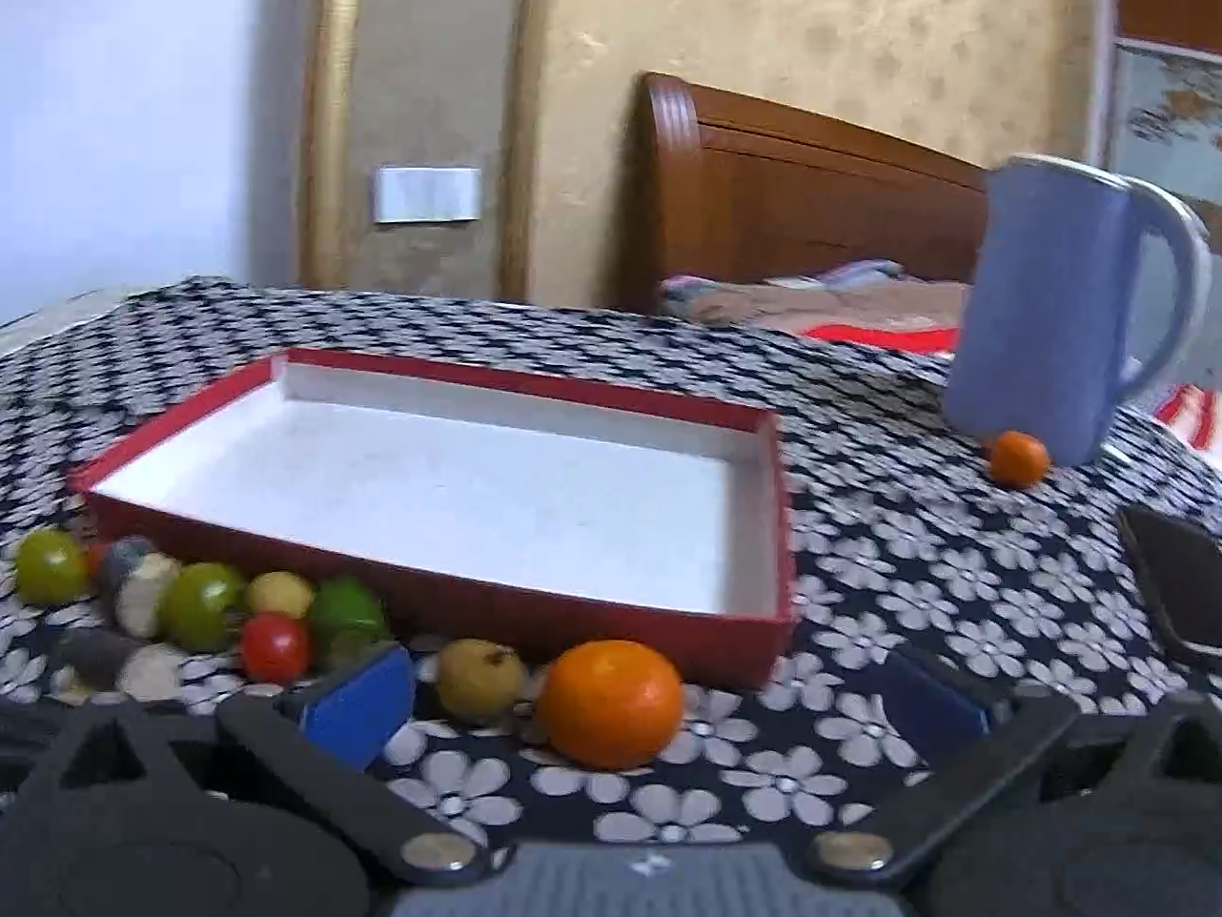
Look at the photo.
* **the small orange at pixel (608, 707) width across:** 4.2 cm.
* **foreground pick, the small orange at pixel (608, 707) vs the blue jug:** The small orange.
